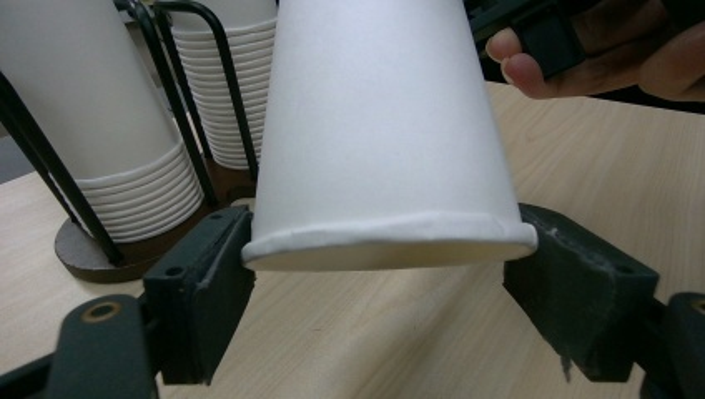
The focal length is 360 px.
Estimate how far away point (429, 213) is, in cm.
6.3
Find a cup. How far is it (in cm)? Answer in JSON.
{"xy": [374, 125], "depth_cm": 6.8}
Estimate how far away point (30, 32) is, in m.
0.16
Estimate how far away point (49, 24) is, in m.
0.16
